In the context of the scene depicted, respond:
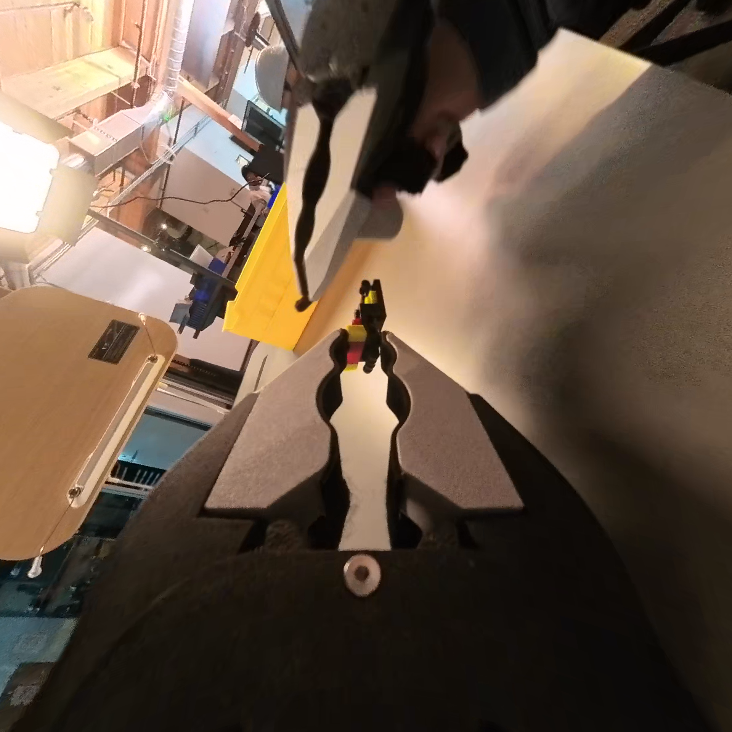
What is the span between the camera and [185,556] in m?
0.056

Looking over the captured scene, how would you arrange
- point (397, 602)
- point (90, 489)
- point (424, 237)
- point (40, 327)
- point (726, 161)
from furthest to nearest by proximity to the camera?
point (40, 327) > point (90, 489) > point (424, 237) > point (726, 161) > point (397, 602)

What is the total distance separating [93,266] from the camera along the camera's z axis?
15.228 feet

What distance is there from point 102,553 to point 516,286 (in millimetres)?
5523

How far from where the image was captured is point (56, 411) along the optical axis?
412mm

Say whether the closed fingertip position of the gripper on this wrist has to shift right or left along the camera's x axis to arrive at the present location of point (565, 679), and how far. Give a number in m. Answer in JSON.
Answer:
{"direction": "right", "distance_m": 0.026}

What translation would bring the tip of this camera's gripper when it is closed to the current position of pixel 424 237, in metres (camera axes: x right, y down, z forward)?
(0.051, -0.098, 0.119)

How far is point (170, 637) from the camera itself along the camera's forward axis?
43 mm

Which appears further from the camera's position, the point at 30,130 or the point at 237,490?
the point at 30,130

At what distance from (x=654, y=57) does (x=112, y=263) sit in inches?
247.73

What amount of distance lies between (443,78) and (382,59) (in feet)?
0.127

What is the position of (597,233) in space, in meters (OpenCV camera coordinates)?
(0.101, -0.058, 0.134)

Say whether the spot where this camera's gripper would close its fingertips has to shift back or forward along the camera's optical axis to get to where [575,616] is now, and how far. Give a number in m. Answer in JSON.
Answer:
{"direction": "back", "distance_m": 0.106}

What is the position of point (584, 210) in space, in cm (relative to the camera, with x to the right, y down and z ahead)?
(10.3, -7.3, 14.5)

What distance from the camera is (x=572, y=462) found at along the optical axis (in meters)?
0.106

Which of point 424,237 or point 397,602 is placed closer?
point 397,602

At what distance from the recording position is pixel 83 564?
12.463 feet

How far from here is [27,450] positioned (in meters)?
0.387

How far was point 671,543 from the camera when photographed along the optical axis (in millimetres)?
80

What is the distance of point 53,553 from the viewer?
12.462 feet

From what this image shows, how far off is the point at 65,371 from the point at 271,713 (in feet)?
1.885

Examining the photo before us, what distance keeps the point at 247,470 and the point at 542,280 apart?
15.1 cm

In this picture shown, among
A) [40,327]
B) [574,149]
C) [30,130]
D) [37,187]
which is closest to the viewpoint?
[574,149]

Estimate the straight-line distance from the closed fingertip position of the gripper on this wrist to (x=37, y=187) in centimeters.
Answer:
98.2

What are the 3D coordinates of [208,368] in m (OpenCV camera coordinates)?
(-1.492, 0.027, 2.913)

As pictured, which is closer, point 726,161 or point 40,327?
point 726,161

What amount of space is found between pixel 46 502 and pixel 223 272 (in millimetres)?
2122
